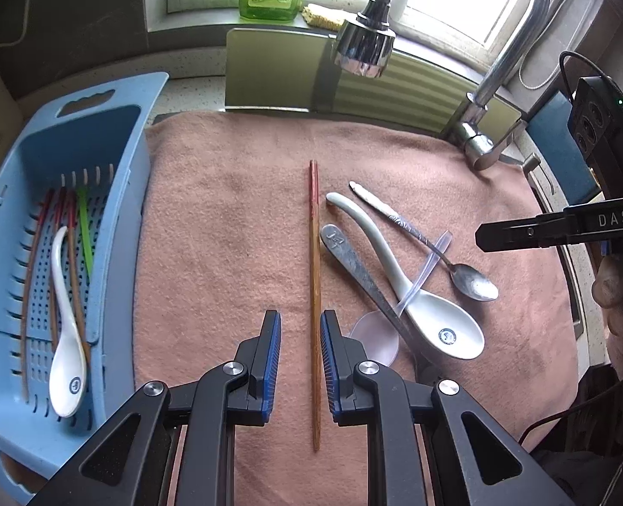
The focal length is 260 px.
> Please tell me the depth of pixel column 81, row 191 as seen from the camera. Measure in meters. Roughly is fine.
0.19 metres
> Is it the case that pixel column 207, row 281 lies farther from the camera than pixel column 337, row 154? (yes/no)
No
> What is the Euclidean distance between pixel column 394, row 108 and pixel column 349, row 276, in meters? Roughly is fine.
0.27 metres
